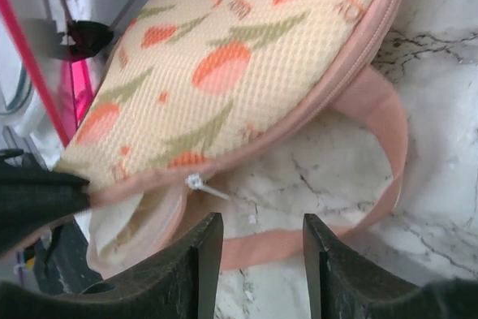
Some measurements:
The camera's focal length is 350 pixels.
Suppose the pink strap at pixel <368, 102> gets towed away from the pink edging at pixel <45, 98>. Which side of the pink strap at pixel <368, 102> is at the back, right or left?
Left.
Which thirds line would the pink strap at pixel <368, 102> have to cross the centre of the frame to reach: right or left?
Left.
